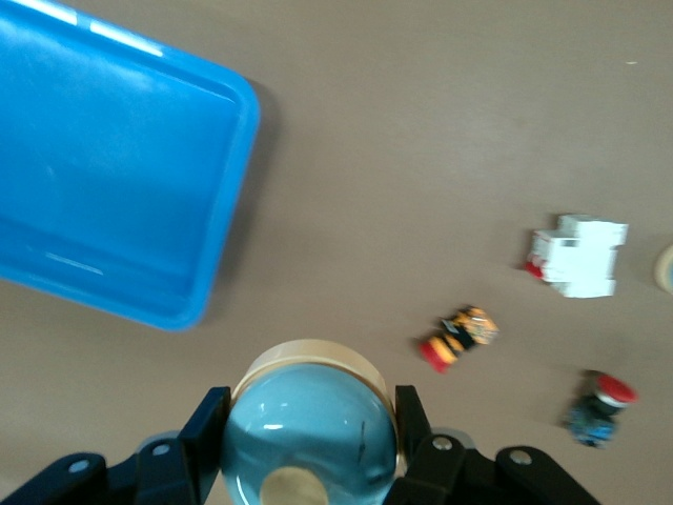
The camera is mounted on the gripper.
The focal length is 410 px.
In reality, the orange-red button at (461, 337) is 4 centimetres wide.
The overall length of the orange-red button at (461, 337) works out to 8 centimetres.
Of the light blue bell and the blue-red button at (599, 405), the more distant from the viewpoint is the blue-red button.
